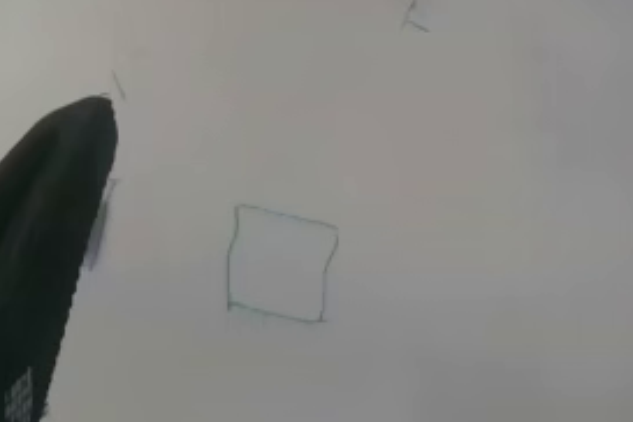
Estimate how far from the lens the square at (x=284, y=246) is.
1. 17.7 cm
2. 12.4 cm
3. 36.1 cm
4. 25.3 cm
3.
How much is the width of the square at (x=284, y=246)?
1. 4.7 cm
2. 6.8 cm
1.
